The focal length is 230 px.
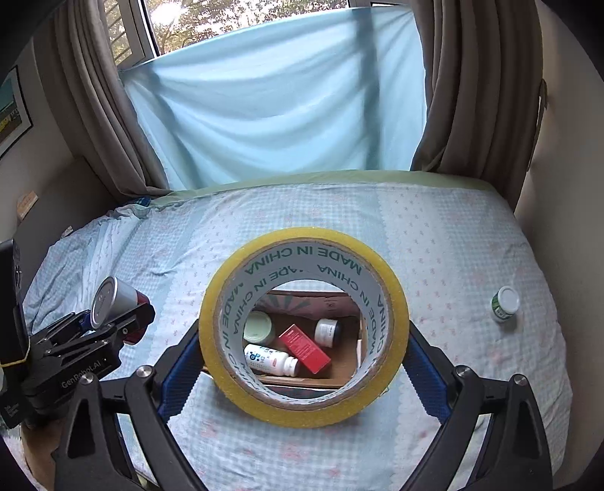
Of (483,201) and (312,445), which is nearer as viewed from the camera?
(312,445)

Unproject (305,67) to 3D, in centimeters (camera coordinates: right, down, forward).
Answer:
(1.0, -69.9, 63.0)

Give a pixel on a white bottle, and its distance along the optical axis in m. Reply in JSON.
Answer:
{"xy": [270, 358], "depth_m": 0.392}

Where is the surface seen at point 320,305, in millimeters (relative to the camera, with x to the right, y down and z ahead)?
(34, 86, 425)

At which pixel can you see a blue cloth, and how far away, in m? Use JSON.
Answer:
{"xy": [283, 102], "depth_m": 0.753}

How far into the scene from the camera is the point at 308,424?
0.070 m

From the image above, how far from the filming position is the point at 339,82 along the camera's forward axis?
66.5 cm

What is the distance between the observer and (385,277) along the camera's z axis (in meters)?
0.099

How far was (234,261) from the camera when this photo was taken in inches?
4.14

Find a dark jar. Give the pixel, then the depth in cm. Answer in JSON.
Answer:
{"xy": [327, 332], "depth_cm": 39.9}

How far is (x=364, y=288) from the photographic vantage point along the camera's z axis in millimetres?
111

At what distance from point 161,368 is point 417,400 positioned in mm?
434

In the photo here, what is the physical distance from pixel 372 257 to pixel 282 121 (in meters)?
0.918

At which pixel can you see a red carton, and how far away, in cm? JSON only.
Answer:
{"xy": [304, 349], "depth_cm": 40.0}

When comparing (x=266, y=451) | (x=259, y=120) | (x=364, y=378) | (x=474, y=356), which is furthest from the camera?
(x=259, y=120)

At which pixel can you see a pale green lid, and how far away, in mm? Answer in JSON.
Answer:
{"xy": [258, 328], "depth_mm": 439}

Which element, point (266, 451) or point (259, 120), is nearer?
point (266, 451)

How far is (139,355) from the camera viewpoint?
0.468 meters

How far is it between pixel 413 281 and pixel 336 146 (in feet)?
2.224

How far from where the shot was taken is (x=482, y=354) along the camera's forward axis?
1.119 ft

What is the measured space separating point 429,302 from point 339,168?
0.738 meters

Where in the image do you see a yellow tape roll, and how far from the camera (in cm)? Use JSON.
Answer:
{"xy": [227, 298], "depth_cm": 10.0}

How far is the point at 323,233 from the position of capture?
0.110m
